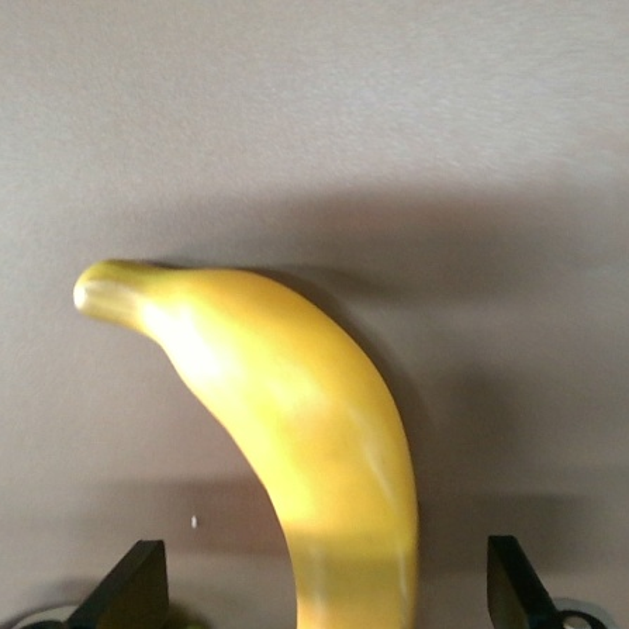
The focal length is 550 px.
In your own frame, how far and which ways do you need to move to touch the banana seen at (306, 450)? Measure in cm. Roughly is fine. left by 0, up by 4, back by 3
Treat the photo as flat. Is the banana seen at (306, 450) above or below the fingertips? above
